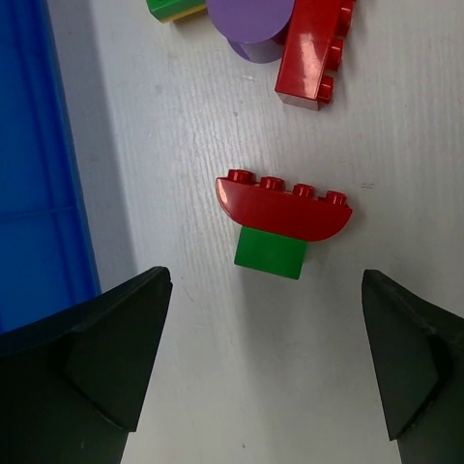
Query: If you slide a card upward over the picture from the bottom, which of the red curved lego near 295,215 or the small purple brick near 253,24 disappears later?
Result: the small purple brick
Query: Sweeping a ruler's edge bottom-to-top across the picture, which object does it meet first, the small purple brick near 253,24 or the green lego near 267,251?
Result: the green lego
